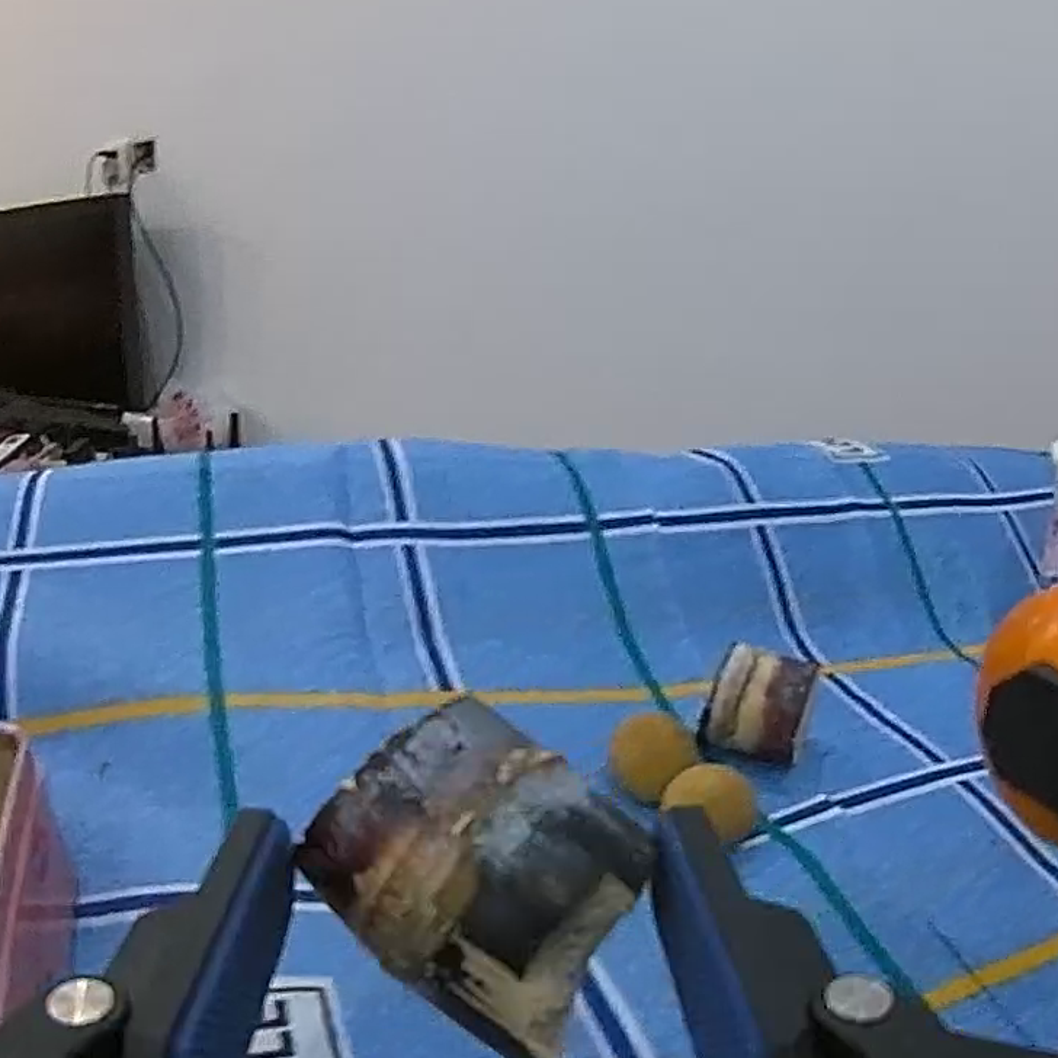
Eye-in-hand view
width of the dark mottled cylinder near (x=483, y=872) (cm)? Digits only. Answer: 3.7
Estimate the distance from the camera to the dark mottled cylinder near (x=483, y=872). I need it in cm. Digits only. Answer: 10.3
